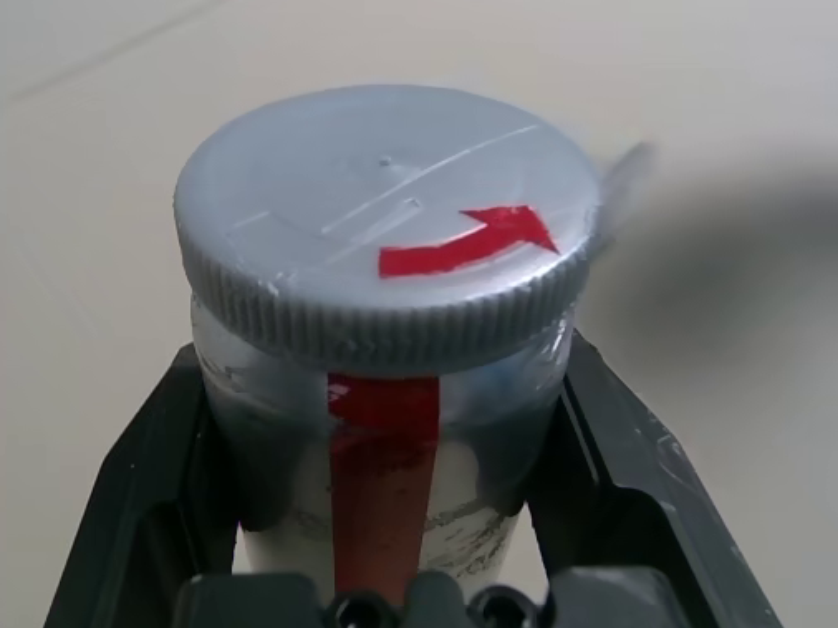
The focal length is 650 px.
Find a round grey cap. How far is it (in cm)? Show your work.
Position in the image: (385, 231)
Edges: (178, 231), (593, 231)
Apparent size = 593 - 178 = 415 px
Real size: about 4.7 cm
Depth = focal length * real size / apparent size = 650 * 4.7 / 415 = 7.4 cm
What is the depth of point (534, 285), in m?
0.067
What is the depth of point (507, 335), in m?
0.069
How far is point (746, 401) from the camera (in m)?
0.221
